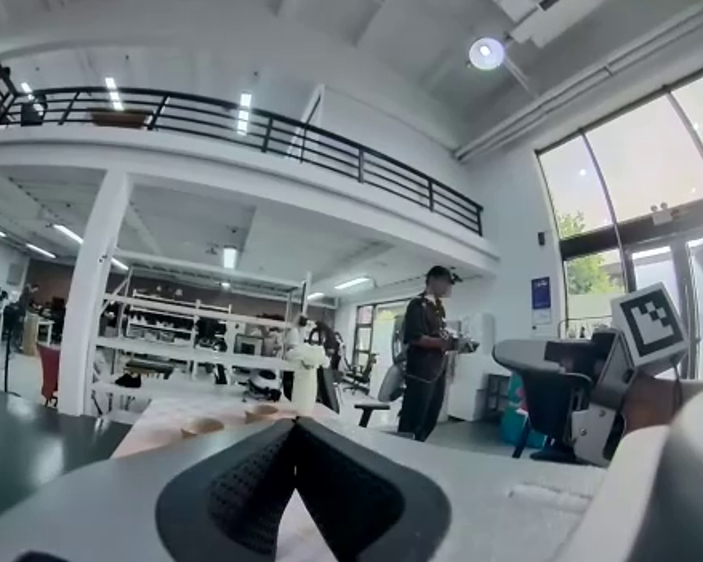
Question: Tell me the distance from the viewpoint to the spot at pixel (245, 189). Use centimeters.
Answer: About 217 cm.

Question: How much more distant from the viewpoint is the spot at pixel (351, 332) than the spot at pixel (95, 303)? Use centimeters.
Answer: About 496 cm.

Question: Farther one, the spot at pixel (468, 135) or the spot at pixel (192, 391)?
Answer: The spot at pixel (468, 135).

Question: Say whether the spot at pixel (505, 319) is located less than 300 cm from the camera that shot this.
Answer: No.

